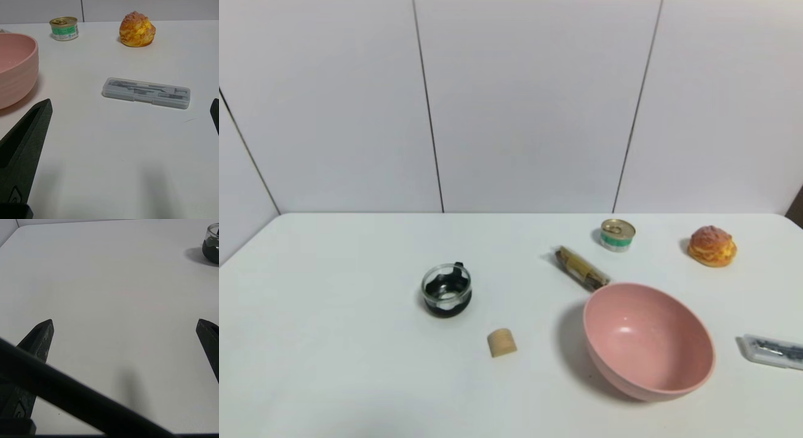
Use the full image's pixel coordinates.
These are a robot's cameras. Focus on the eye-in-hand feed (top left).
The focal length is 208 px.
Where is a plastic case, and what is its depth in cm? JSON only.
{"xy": [146, 93], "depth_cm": 30.5}
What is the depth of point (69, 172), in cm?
22.0
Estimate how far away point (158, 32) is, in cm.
50.9
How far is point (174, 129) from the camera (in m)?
0.264
